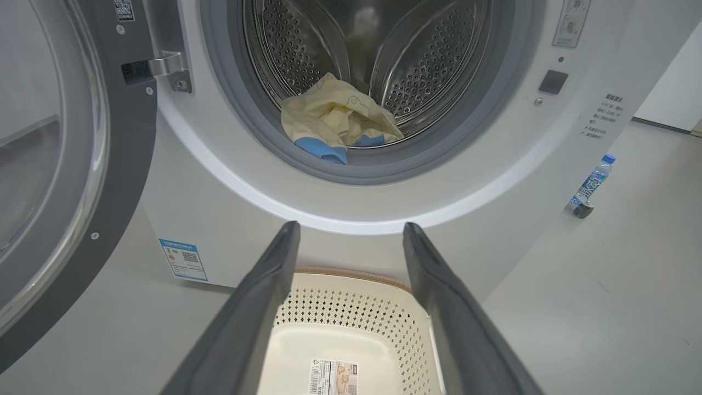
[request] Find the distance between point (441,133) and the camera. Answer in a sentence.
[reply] I'd say 32.8 centimetres.
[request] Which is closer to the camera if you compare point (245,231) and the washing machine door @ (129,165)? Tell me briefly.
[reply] The washing machine door @ (129,165), by the look of it.
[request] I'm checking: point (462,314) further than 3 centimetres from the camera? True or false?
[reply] true
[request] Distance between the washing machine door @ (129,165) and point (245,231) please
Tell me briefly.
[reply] Close to 18.4 centimetres.
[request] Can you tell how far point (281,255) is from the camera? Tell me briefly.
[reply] Looks like 8.9 centimetres.
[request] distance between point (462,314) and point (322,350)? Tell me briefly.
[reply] Straight line: 47.3 centimetres.
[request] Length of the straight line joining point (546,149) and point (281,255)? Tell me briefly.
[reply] About 33.1 centimetres, straight-line.
